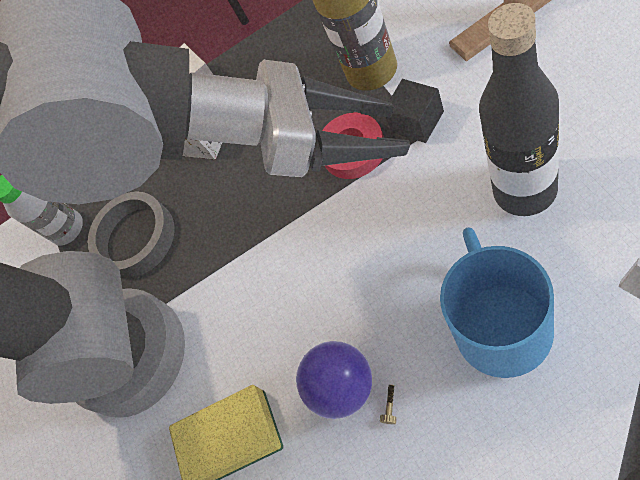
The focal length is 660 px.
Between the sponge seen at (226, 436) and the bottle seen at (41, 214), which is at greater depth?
the bottle

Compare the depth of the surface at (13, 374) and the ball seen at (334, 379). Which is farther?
the surface at (13, 374)

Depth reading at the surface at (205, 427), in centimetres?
60.0 centimeters

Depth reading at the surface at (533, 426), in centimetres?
54.1 centimeters

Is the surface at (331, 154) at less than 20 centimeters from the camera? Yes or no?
no

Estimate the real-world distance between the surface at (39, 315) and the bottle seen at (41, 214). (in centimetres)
22.9 centimeters

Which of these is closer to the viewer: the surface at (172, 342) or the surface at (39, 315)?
the surface at (39, 315)

